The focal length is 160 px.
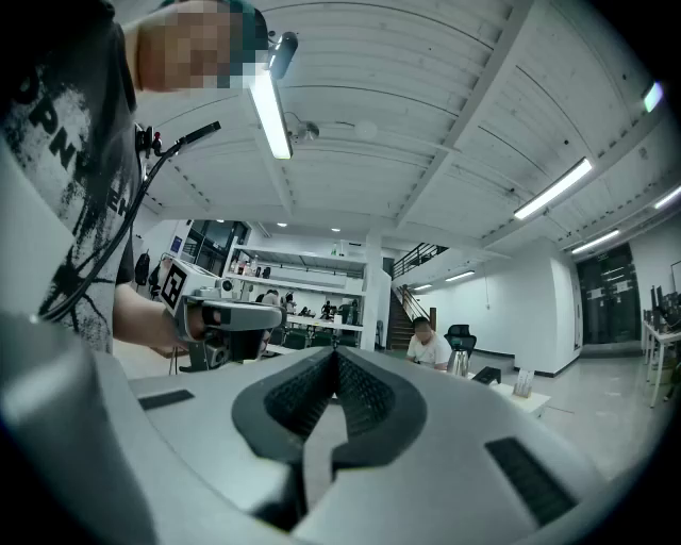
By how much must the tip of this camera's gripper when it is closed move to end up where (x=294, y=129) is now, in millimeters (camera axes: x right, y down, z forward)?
(-463, -1527, 1229)

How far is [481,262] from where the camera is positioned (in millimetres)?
3781

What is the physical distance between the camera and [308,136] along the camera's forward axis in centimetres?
110.3

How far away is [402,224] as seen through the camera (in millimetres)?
2542

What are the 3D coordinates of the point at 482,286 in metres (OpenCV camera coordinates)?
(4.113, 0.500, 3.677)

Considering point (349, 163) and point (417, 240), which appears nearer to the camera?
point (349, 163)

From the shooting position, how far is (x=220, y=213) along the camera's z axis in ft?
9.068

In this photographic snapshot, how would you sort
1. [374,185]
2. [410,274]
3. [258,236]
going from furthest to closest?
[258,236], [410,274], [374,185]

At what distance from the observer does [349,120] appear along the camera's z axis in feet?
3.888

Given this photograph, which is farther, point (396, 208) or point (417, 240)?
point (417, 240)

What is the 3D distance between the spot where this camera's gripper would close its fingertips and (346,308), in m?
1.958

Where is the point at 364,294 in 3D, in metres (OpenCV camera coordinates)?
(0.318, 0.311, 1.971)

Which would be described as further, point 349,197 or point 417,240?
point 417,240

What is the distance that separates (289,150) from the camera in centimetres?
128.8

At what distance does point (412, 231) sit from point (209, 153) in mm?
3502

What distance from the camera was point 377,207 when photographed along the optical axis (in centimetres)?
253.3

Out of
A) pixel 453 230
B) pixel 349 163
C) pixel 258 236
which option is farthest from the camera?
pixel 258 236

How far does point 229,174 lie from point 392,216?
279.9cm

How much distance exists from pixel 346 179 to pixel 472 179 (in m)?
1.692

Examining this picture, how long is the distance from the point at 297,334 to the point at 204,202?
3.295m

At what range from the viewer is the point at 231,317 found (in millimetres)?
158

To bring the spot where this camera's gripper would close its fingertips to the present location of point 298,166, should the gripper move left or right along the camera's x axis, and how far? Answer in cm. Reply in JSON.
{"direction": "left", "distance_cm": 52.6}

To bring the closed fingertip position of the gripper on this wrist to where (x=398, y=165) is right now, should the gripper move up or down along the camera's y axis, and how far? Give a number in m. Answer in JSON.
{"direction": "up", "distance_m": 1.308}

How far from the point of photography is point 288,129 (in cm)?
133.3

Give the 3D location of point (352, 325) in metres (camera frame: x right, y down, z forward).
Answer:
(0.170, 0.688, 1.910)

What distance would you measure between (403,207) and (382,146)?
3.734 feet

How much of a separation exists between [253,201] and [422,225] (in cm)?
321.8
